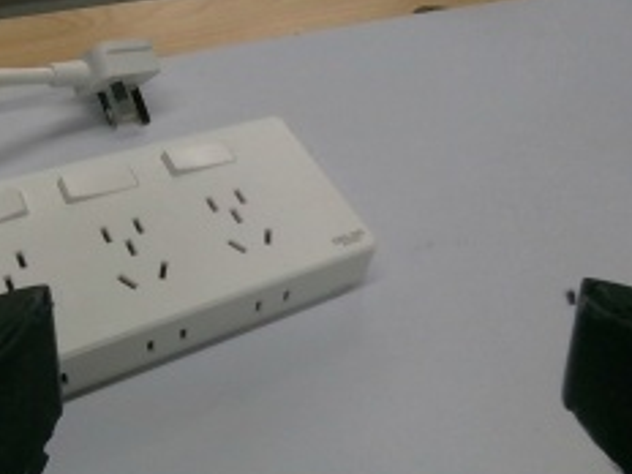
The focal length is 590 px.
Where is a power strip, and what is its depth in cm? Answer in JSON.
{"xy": [192, 235], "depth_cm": 22.7}
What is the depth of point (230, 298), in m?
0.214
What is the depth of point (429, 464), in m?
0.210
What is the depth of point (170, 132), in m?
0.299
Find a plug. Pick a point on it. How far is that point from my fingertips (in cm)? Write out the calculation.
Where the fingertips would meet: pixel (304, 309), depth ~ 11.2 cm
Plug: pixel (121, 61), depth ~ 27.3 cm
Forward = object depth - fingertip depth = 27.3 - 11.2 = 16.1 cm
Right of the fingertips ~ -7.0 cm
Down from the fingertips ~ -10.5 cm
Total distance = sqrt(forward**2 + right**2 + down**2) = sqrt(16.1**2 + (-7.0)**2 + (-10.5)**2) = 20.5 cm
